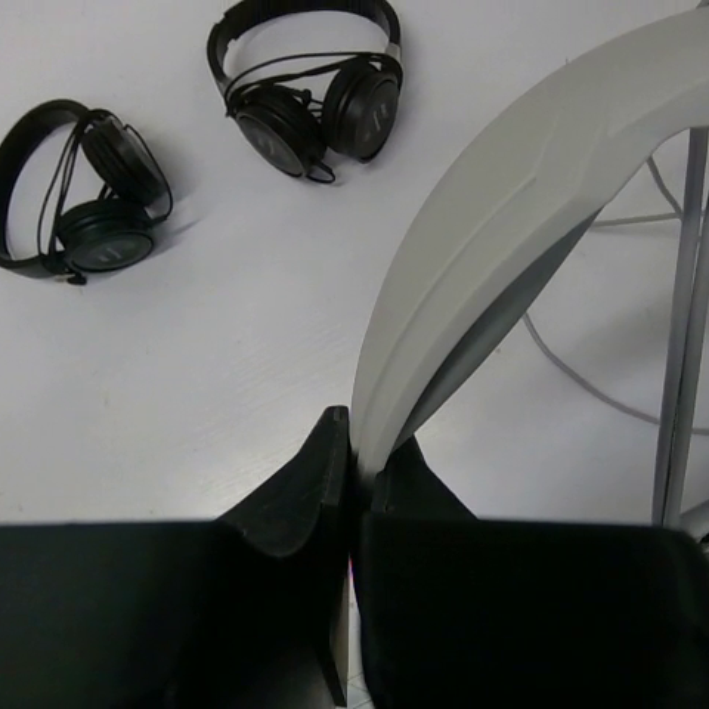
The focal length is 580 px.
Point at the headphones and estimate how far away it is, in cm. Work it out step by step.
Pixel: (291, 126)
Edges: (220, 91), (399, 91)
Apparent span = 399 - 220 = 179 px
Real span ≈ 13.5 cm
Distance = focal length * real span / apparent span = 580 * 13.5 / 179 = 43.7 cm
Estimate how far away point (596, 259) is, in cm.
43.7
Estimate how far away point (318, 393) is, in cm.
44.8
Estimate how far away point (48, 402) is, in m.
0.473
